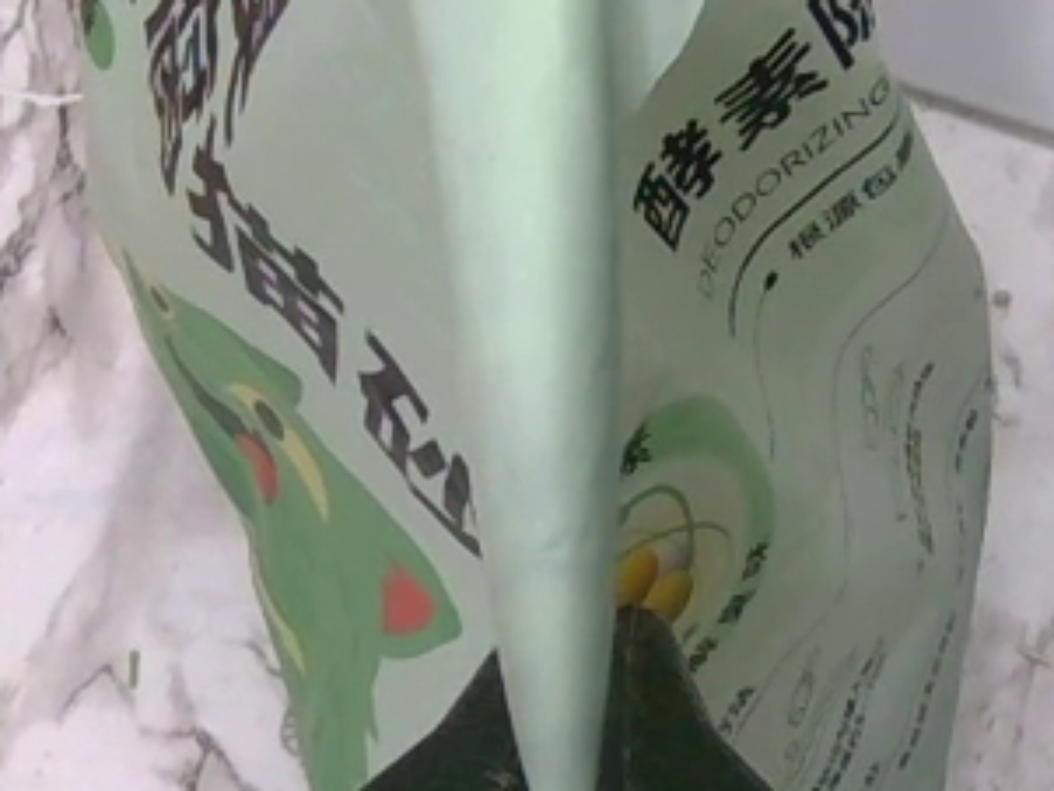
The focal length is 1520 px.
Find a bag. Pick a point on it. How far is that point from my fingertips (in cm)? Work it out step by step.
Where the fingertips would meet: at (594, 640), depth ≈ 14.9 cm
Bag: at (548, 253), depth ≈ 10.9 cm
Ahead = object depth − fingertip depth = 10.9 − 14.9 = -4.0 cm
Right of the fingertips ≈ -0.1 cm
Down from the fingertips ≈ -3.3 cm
Straight-line distance = √(ahead² + right² + down²) = √((-4.0)² + (-0.1)² + (-3.3)²) = 5.2 cm
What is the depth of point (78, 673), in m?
0.354
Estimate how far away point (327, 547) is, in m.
0.195
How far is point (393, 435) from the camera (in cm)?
16.0
